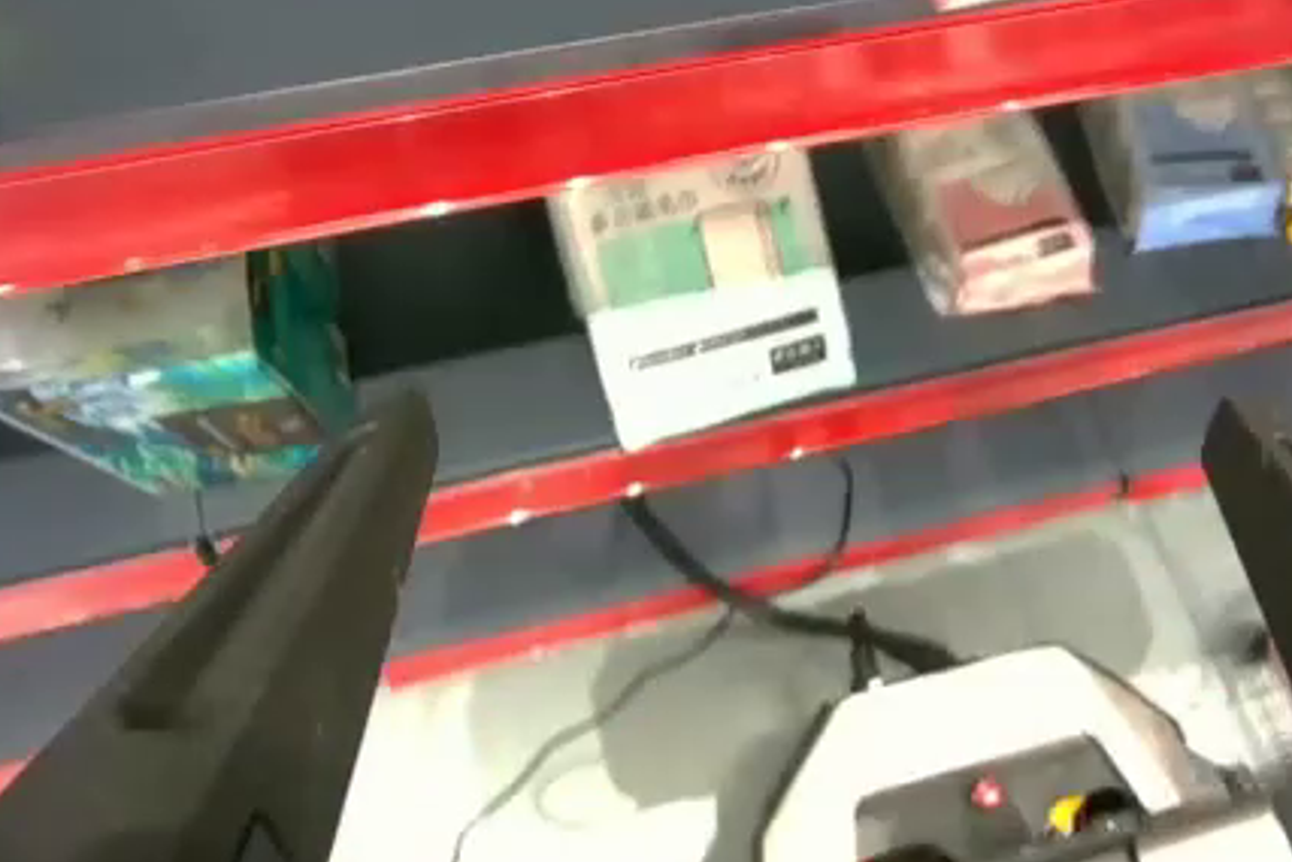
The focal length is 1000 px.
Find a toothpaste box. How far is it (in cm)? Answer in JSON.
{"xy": [1181, 137], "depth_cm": 79.4}
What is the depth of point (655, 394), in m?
0.654
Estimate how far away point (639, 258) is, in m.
0.635
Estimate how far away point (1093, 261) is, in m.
0.794
